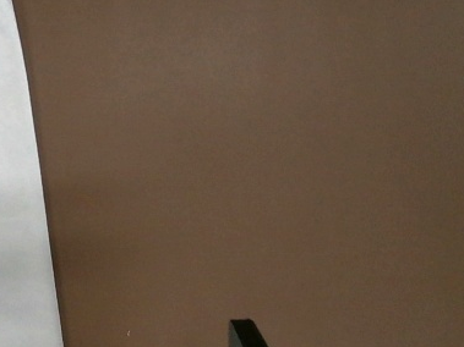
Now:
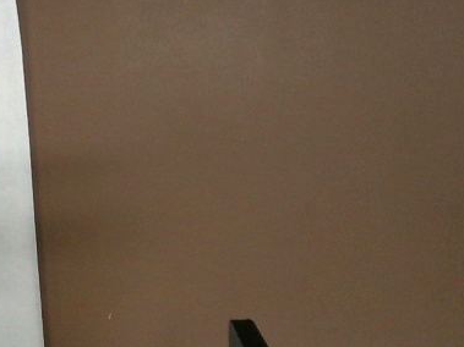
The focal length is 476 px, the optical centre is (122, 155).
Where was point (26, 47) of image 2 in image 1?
[31, 78]
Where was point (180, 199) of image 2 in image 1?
[189, 214]
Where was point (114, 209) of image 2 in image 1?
[126, 228]
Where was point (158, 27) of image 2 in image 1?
[156, 51]
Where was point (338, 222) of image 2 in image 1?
[344, 226]
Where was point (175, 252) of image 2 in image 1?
[188, 265]
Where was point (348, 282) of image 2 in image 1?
[359, 284]
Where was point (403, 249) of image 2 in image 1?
[410, 248]
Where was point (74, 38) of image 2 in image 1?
[76, 67]
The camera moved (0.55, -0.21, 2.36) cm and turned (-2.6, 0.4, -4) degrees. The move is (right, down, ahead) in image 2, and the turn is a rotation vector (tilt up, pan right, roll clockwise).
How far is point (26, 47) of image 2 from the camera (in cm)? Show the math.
Match in image 1: (31, 78)
Lens distortion: small
Without the rotation = (31, 78) rotated by (2.6, -0.4, 4) degrees = (33, 49)
Parallax in x = 33 - 26 = 7 px, too small to triangulate
Depth ~ 60.7 cm
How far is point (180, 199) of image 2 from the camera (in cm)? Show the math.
Match in image 1: (189, 214)
Lens distortion: small
Without the rotation = (189, 214) rotated by (2.6, -0.4, 4) degrees = (182, 197)
Parallax in x = 182 - 180 = 2 px, too small to triangulate
Depth ~ 63.7 cm
